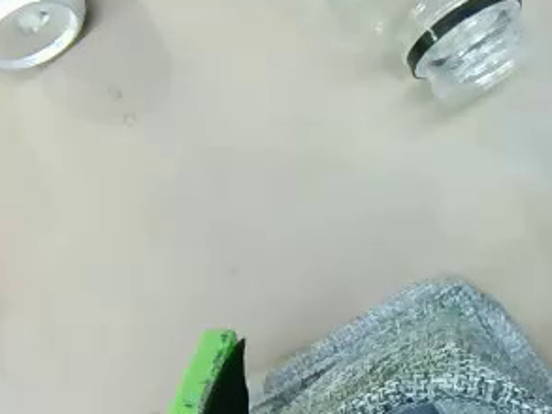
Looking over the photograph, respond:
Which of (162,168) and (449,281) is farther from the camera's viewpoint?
(162,168)

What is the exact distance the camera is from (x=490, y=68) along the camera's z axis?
0.234m

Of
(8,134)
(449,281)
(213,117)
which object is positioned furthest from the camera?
(8,134)

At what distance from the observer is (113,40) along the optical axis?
289 mm

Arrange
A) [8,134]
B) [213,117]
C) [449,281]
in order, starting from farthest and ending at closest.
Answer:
[8,134]
[213,117]
[449,281]

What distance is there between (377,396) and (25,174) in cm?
21.8

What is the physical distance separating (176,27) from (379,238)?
122mm

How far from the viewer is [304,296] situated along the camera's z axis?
25.5 cm

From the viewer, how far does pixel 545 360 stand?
0.741ft

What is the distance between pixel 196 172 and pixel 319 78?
61mm

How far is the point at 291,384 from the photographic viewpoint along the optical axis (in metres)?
0.236

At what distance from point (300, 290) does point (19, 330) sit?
13.5 cm

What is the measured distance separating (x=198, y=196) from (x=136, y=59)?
67mm

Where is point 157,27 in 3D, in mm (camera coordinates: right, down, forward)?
(-52, -76, 282)

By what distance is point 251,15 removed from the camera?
0.269 m

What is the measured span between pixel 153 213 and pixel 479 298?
13.2 cm

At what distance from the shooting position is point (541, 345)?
0.227 m

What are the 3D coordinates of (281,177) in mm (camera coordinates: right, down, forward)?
(2, -11, 260)

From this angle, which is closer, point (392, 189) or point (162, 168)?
point (392, 189)

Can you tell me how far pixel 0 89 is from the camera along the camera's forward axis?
30.7 cm

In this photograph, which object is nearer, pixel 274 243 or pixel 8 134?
pixel 274 243

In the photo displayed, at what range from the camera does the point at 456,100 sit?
24.2cm

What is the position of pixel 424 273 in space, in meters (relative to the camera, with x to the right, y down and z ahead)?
(0.053, 0.024, 0.241)
